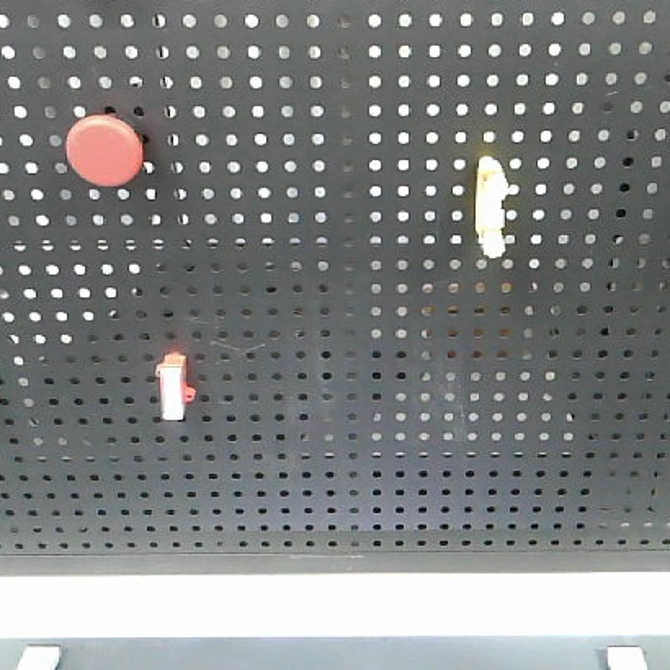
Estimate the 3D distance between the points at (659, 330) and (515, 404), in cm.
10.1
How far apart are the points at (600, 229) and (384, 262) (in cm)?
12.8
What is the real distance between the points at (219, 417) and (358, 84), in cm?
23.6
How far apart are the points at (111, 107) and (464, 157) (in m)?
0.194
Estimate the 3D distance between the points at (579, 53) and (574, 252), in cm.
11.5
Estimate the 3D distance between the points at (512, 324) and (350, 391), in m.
0.112
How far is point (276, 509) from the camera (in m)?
0.561
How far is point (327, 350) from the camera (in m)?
0.504
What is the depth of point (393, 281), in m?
0.484
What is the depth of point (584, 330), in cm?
49.7
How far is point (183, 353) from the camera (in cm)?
49.9
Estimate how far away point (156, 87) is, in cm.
42.8
